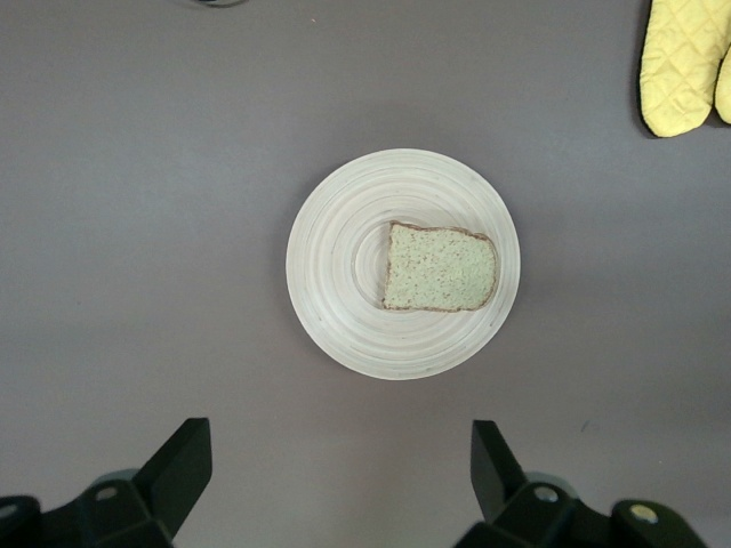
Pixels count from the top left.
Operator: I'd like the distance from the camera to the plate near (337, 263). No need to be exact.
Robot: The plate near (337, 263) has a depth from the camera of 59 centimetres.
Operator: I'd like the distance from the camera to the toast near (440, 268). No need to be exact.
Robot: The camera sees the toast near (440, 268) at a depth of 58 centimetres.
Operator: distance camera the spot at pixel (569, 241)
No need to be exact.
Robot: Measured from the camera, the spot at pixel (569, 241) is 62 centimetres away.
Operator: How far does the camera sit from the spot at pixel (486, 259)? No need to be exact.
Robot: From the lens, the spot at pixel (486, 259) is about 57 centimetres away.
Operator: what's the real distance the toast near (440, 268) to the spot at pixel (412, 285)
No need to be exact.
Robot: The 3D distance between the toast near (440, 268) and the spot at pixel (412, 285) comes to 4 centimetres.
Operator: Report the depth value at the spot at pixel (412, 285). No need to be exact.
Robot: The camera sees the spot at pixel (412, 285) at a depth of 59 centimetres.
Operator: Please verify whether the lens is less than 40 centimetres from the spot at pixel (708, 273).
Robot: Nope.
